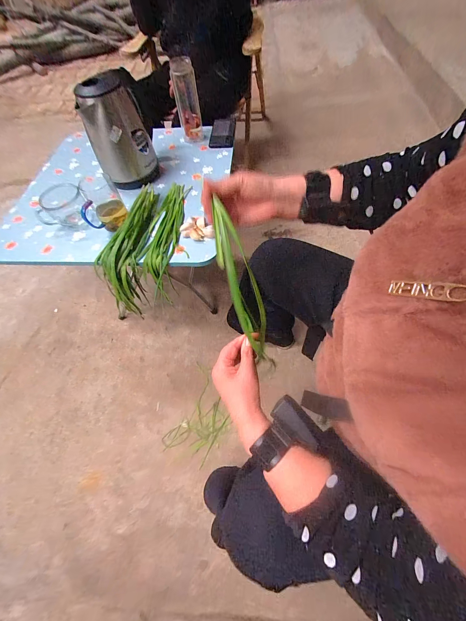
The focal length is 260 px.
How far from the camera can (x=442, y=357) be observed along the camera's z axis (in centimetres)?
18.1

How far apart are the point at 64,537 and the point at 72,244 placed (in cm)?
79.2

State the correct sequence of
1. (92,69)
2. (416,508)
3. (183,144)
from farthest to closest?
(92,69) → (183,144) → (416,508)

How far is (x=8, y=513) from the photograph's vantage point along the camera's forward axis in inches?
28.70

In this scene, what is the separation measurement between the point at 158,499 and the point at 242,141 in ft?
6.13

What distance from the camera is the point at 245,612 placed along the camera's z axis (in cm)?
60.1

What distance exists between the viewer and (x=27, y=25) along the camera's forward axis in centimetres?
162.8

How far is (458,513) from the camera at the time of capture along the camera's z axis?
0.15 meters

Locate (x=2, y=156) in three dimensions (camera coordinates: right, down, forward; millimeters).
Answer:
(-1307, -872, 1457)

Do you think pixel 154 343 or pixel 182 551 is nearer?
pixel 182 551

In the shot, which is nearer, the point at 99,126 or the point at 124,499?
the point at 99,126

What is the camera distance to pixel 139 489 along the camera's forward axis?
75.3cm

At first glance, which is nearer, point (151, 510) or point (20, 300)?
point (151, 510)

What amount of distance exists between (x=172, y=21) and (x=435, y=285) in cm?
183.3

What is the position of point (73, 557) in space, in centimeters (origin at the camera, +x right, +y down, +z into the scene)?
(-42.6, 66.0, 68.5)

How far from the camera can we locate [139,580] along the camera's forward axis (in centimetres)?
65.3

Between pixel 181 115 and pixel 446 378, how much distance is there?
0.91 m

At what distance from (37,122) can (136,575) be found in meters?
2.31

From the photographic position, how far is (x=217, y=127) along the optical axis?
82.7 cm

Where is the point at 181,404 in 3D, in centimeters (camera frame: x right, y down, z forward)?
(-17.8, 32.7, 89.1)

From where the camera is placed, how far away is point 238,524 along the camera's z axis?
357 millimetres

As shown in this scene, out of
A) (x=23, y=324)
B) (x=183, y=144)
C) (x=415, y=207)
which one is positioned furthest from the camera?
(x=23, y=324)

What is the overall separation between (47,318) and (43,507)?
652 millimetres
